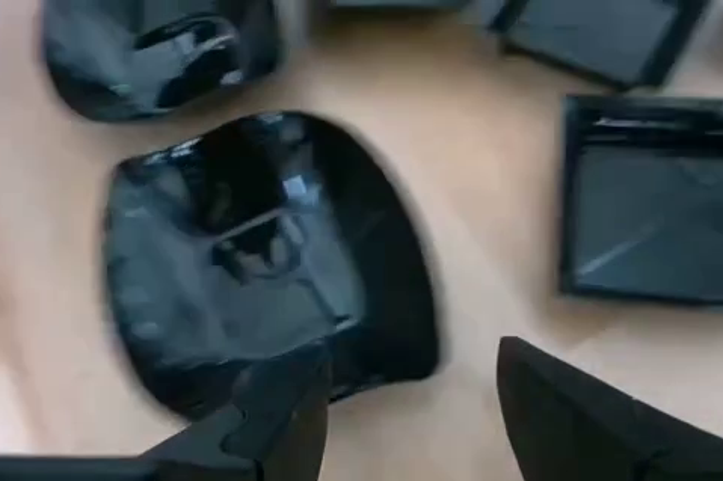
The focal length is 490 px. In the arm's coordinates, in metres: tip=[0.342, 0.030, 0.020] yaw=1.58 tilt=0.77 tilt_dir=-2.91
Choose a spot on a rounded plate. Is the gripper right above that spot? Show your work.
Rounded plate: at (261, 258)
Spot straight below the gripper: (415, 367)
Error right in the image ≈ -0.039 m
Error up in the image ≈ 0.029 m
Image right, in the arm's axes = (cos(yaw), sin(yaw)) = (cos(1.58), sin(1.58)) = (-0.009, 1.000)
Image up, in the arm's axes = (-sin(yaw), cos(yaw)) = (-1.000, -0.009)
Move = error right × image right + error up × image up = -0.039 × (-0.009, 1.000) + 0.029 × (-1.000, -0.009) = (-0.029, -0.039) m
Target = tip + move = (0.342, 0.030) + (-0.029, -0.039) = (0.313, -0.009) m
Length of the move = √((-0.029)² + (-0.039)²) = 0.049 m
Lined up (within 0.02 m)? 0.049 ≥ 0.02, so no
